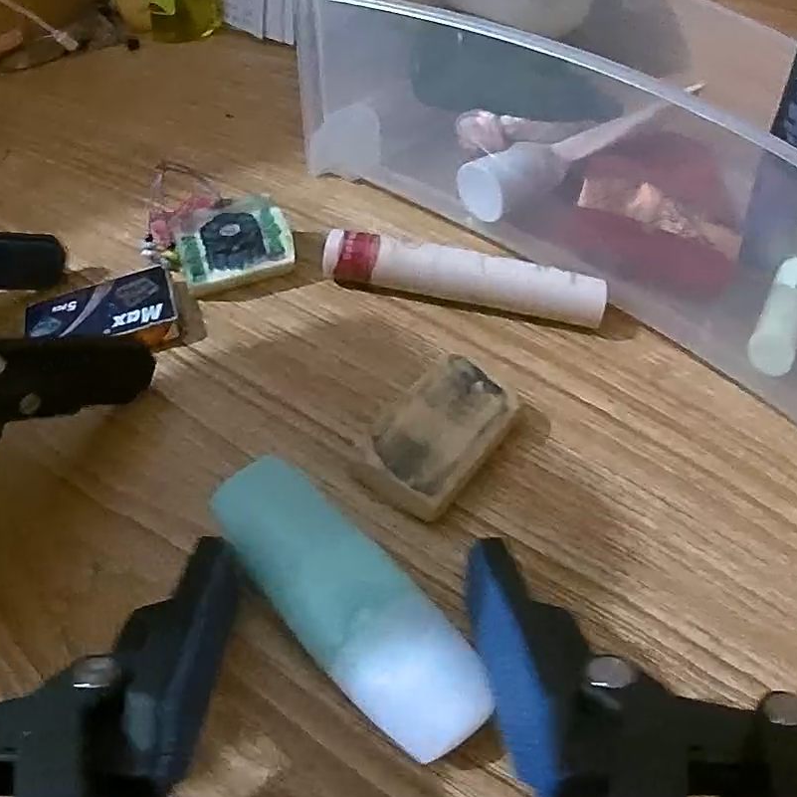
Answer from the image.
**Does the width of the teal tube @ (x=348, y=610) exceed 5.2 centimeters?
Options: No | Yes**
No

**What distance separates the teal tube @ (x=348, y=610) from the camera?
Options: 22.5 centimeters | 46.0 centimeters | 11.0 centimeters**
11.0 centimeters

